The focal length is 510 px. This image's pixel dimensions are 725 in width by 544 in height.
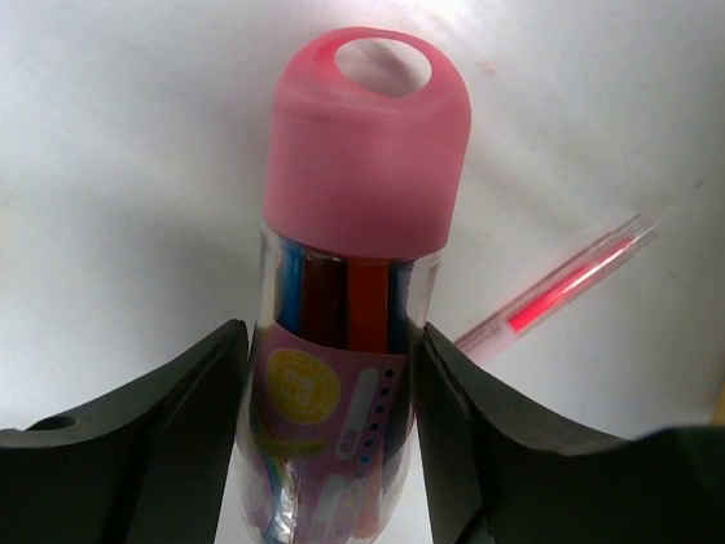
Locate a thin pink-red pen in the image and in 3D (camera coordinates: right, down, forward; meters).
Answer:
[558, 288], at (0.064, 0.005, 0.165)

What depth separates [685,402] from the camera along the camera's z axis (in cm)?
20.0

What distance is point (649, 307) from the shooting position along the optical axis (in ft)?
0.574

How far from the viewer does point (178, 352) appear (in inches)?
6.41

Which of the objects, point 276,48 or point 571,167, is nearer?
point 276,48

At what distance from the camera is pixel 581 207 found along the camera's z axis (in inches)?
6.05

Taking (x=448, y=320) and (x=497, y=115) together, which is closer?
(x=497, y=115)

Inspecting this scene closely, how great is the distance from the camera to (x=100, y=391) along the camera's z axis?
0.549 ft

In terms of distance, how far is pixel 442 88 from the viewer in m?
0.098

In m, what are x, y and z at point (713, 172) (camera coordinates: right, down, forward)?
(0.105, -0.030, 0.153)

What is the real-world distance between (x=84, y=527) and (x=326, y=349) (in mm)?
49

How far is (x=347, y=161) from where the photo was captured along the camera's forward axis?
89mm

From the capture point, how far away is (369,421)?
104 mm

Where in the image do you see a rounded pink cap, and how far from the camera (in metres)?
(351,215), 0.091 metres

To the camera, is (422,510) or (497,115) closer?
(497,115)

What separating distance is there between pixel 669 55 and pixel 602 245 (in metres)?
0.056

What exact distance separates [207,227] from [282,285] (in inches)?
2.14

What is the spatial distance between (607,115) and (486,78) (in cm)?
3.7

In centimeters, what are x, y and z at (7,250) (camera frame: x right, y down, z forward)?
(-10.1, -0.6, 14.0)
